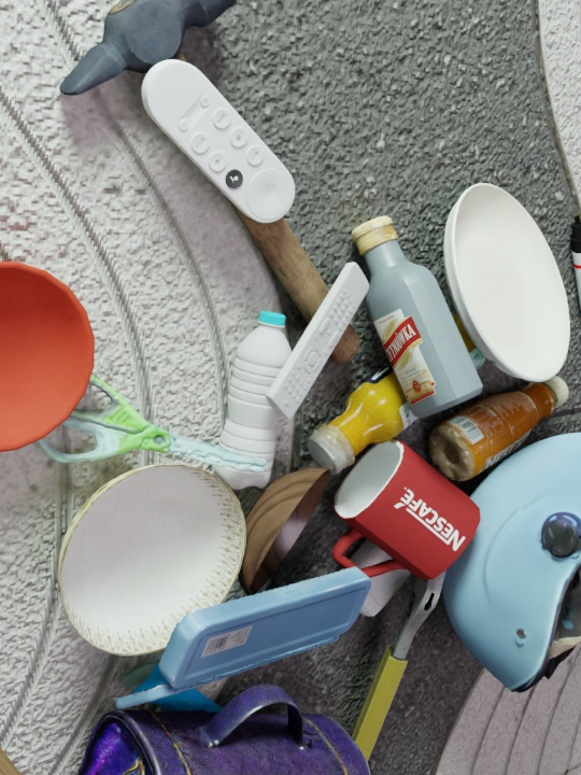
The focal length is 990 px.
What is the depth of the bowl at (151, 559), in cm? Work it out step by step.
Edge pixels: (150, 464), (150, 654)
Physical span ≈ 13.7 cm
Span in the image = 654 - 464 = 190 px
Depth = focal length * physical span / span in the image = 990 * 13.7 / 190 = 71.4 cm
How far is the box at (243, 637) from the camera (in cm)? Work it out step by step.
Edge pixels: (116, 699), (359, 615)
Physical span ≈ 20.3 cm
Span in the image = sqrt((359 - 116)^2 + (699 - 615)^2) = 257 px
Depth = focal length * physical span / span in the image = 990 * 20.3 / 257 = 78.2 cm
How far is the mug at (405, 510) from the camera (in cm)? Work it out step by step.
Edge pixels: (334, 509), (479, 510)
Physical span ≈ 12.6 cm
Span in the image = sqrt((479 - 334)^2 + (510 - 509)^2) = 145 px
Depth = focal length * physical span / span in the image = 990 * 12.6 / 145 = 86.0 cm
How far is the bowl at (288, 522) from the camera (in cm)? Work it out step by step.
Edge pixels: (322, 468), (243, 588)
Physical span ≈ 11.5 cm
Span in the image = sqrt((322 - 243)^2 + (588 - 468)^2) = 144 px
Depth = focal length * physical span / span in the image = 990 * 11.5 / 144 = 79.1 cm
